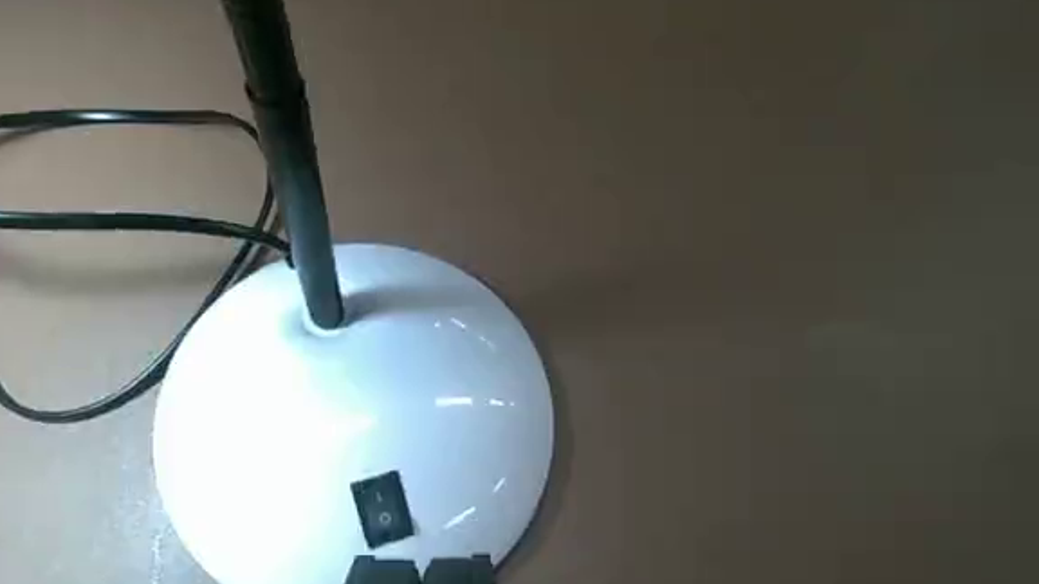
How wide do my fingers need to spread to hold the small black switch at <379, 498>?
1.5 centimetres
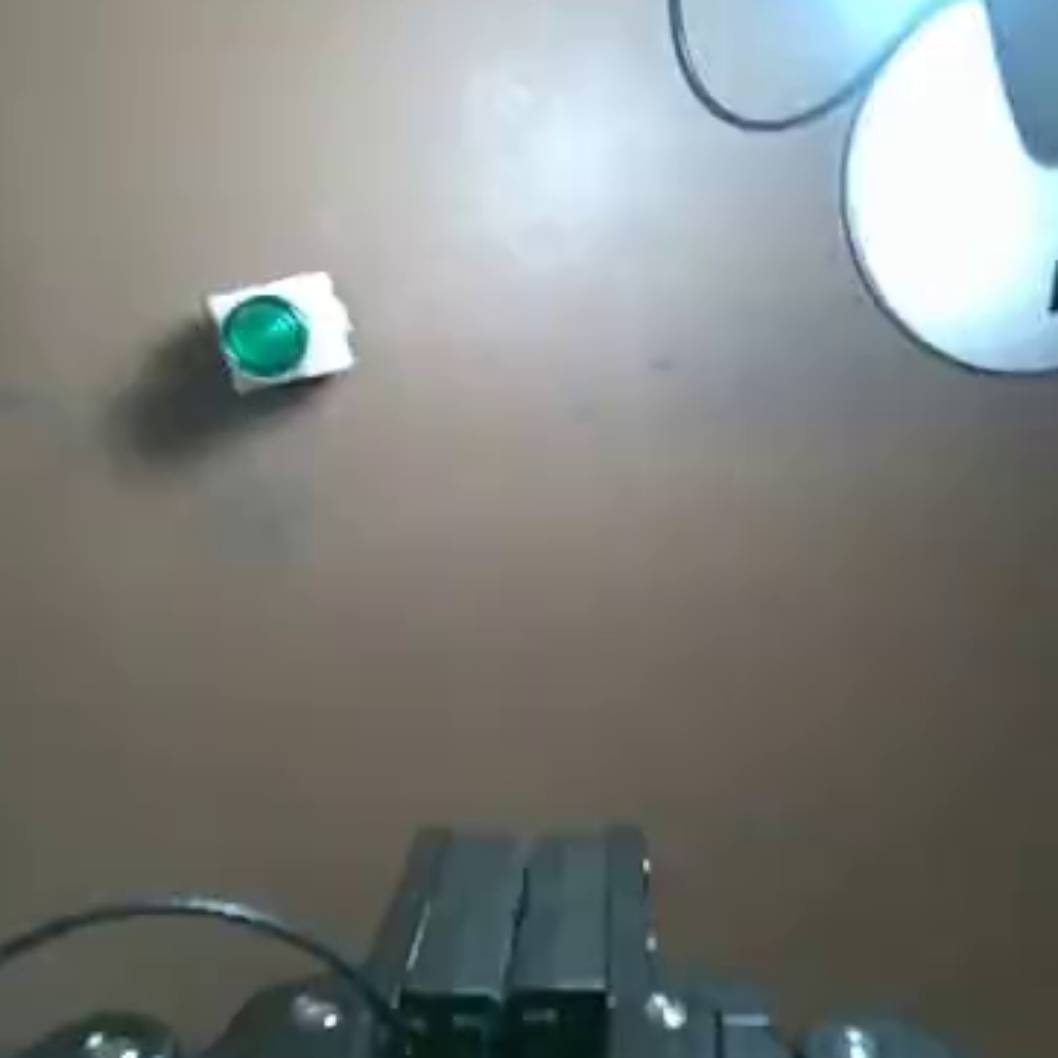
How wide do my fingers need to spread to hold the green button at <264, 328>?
2.3 centimetres
